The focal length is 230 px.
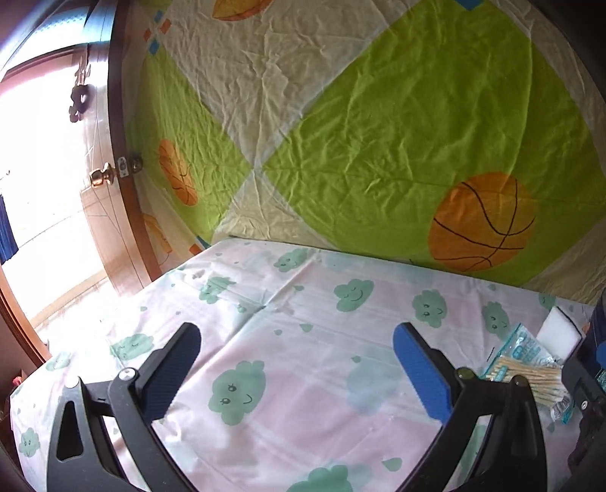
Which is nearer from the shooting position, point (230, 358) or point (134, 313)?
point (230, 358)

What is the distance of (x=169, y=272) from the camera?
1.179ft

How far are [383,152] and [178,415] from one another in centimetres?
32.6

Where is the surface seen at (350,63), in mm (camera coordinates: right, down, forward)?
(60, -216, 182)

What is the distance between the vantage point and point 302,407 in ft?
0.502

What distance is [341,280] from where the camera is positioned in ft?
0.996

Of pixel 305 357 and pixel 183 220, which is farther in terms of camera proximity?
pixel 183 220

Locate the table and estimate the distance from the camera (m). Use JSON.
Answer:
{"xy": [288, 303], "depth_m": 0.271}

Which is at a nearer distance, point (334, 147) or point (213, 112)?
point (334, 147)

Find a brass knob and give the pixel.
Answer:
(100, 177)

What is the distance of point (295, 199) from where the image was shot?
31.9 cm

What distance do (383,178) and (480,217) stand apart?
0.416ft

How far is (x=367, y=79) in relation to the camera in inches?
7.30

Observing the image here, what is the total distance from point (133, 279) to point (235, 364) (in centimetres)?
69.1

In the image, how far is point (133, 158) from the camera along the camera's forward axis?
483 mm

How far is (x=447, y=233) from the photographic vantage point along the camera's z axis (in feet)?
0.777

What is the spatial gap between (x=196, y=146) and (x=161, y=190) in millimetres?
255

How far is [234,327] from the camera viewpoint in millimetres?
238

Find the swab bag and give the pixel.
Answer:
(523,367)

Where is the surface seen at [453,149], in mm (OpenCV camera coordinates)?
(164, -114, 180)
